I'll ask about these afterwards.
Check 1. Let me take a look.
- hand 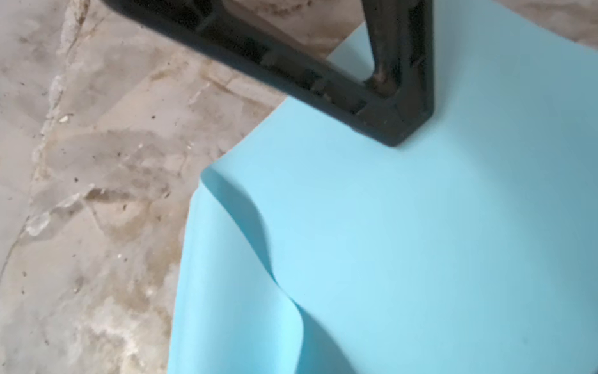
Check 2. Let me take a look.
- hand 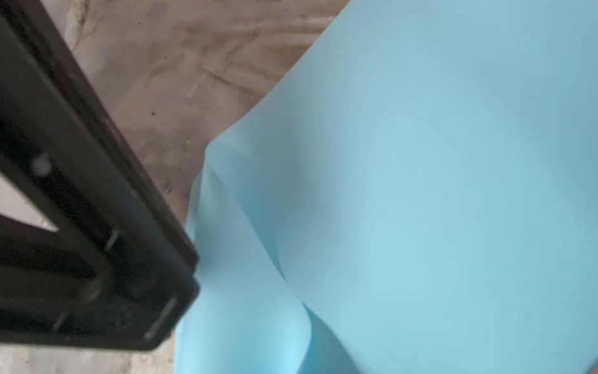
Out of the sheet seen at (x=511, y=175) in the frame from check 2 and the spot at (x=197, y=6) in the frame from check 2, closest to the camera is the sheet seen at (x=511, y=175) in the frame from check 2.
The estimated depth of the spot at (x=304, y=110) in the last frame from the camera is 12.3 centimeters.
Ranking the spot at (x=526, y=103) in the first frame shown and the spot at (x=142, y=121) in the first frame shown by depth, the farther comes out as the spot at (x=142, y=121) in the first frame shown.
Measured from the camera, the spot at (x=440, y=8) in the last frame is 11.9 centimeters away.
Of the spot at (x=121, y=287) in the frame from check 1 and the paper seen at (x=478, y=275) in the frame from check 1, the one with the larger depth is the spot at (x=121, y=287) in the frame from check 1.
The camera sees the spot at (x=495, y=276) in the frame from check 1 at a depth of 10.0 centimeters.
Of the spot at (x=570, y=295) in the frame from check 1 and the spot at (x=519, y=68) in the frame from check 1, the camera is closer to the spot at (x=570, y=295) in the frame from check 1.
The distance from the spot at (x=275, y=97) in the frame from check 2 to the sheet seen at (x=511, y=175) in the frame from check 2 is 6.6 centimeters.
